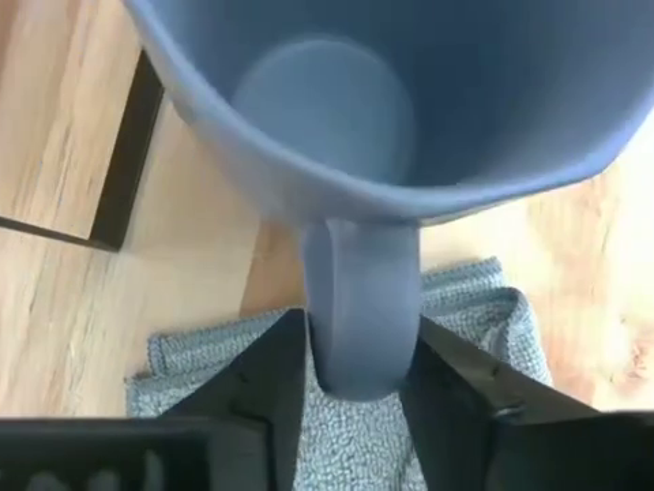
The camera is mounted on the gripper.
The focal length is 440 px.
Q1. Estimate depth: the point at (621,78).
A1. Around 8.1 cm.

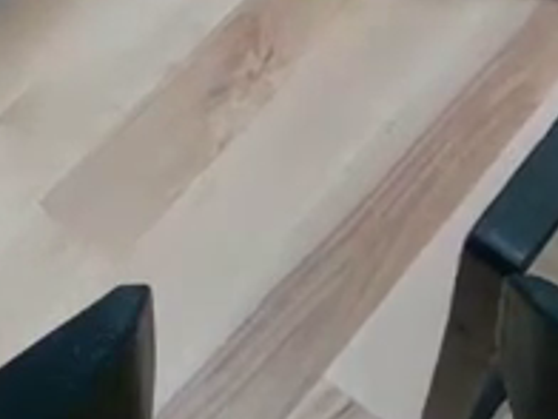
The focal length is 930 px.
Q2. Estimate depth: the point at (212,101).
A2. Around 38.5 cm.

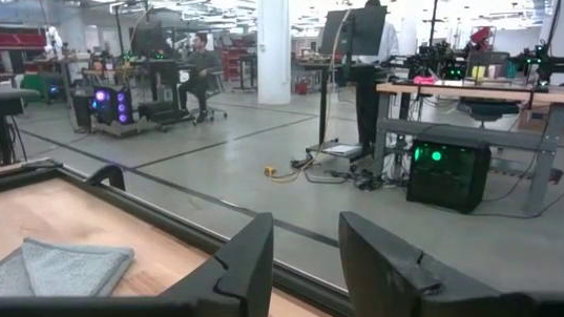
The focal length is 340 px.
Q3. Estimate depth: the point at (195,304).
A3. Around 3.5 cm.

